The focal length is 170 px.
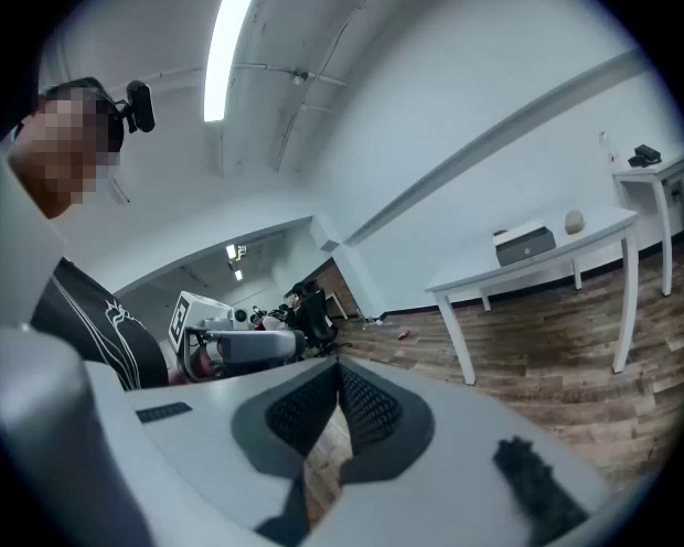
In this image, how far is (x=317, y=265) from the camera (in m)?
3.730

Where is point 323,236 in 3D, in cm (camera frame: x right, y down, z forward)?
(-29.7, -60.6, 267.9)

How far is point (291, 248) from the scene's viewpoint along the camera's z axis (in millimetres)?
4413

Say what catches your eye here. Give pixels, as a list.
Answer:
- box (525, 245)

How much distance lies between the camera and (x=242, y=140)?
175.7cm

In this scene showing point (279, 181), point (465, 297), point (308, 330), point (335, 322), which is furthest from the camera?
point (335, 322)

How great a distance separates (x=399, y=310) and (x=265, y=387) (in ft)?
8.754

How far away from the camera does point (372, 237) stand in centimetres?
233.6

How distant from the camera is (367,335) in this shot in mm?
2438

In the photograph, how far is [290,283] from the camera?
5.280m

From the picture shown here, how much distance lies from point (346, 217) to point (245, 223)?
145.0 centimetres

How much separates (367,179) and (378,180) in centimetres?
16.1

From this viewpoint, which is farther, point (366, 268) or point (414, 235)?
point (366, 268)

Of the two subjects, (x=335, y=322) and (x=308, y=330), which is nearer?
(x=308, y=330)

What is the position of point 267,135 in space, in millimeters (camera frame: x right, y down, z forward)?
(-1078, -2028, 1897)

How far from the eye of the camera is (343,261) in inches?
109.27

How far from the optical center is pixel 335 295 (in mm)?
3782

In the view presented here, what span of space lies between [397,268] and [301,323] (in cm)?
146.7
